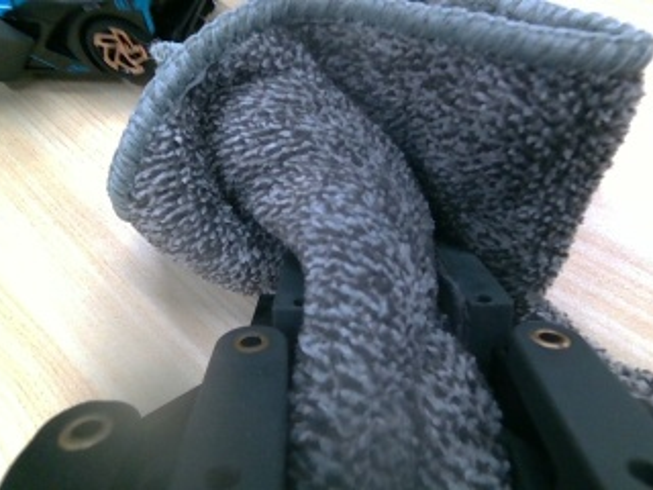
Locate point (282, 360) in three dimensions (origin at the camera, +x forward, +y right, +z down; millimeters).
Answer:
(66, -6, 17)

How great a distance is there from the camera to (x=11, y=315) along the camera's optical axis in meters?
0.117

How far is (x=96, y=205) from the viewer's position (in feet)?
0.441

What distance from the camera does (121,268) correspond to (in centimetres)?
12.3

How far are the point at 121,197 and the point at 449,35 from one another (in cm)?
6.6

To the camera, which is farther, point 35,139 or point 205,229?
point 35,139

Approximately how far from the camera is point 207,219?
0.280 ft

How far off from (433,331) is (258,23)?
0.205 feet

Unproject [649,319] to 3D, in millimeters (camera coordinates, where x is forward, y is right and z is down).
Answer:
(114, 85, 19)

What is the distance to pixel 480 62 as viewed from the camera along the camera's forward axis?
7.2 cm

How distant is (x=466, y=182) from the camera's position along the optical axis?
0.082 m

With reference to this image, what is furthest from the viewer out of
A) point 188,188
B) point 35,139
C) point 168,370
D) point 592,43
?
point 35,139

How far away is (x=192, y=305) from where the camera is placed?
0.386 feet

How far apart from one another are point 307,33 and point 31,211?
10.3 centimetres

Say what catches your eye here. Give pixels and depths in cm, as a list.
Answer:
- bunched grey cloth (382, 205): 7.7 cm
- wheel (119, 41): 14.5 cm

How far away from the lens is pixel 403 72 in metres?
0.080

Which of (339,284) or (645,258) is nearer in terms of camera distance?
(339,284)

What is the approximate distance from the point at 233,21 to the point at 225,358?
58mm
